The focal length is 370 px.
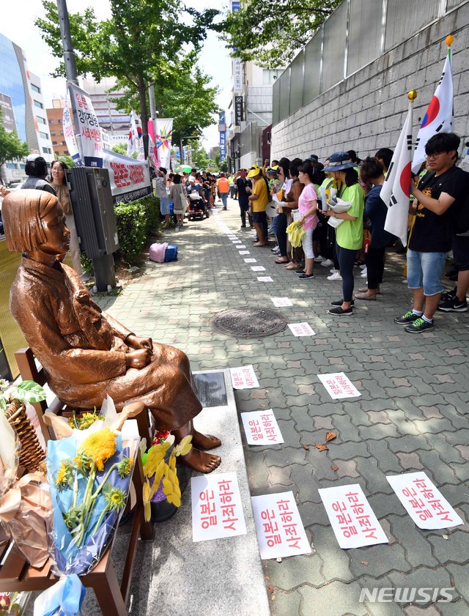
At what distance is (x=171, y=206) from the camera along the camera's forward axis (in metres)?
14.0

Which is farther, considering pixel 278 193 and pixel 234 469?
pixel 278 193

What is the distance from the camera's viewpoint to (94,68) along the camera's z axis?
13.1m

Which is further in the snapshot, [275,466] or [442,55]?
[442,55]

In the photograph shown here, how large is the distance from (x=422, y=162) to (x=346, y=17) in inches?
292

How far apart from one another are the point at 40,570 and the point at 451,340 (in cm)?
430

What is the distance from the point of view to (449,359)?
384 cm

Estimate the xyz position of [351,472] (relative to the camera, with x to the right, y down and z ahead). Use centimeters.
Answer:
(79, 110, 251)

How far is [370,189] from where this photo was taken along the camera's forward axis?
585cm

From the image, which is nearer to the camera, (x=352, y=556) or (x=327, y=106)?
(x=352, y=556)

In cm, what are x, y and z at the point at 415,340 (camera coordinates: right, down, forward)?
(209, 37, 430)

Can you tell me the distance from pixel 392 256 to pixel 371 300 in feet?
9.80

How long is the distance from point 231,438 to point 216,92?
107 feet

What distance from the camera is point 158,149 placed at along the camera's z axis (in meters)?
15.1

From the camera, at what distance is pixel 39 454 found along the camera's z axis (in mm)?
1785

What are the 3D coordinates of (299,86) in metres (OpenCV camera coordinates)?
(2.47, -8.43, 14.20)

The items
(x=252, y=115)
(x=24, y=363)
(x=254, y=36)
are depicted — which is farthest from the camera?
(x=252, y=115)

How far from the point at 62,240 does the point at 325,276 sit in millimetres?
5617

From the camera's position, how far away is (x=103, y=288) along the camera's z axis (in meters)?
6.47

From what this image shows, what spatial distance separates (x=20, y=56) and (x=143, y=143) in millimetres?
74978

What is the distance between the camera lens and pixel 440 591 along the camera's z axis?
179cm

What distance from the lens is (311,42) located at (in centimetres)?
1238

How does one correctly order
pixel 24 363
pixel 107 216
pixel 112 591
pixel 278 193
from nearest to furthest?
pixel 112 591 < pixel 24 363 < pixel 107 216 < pixel 278 193
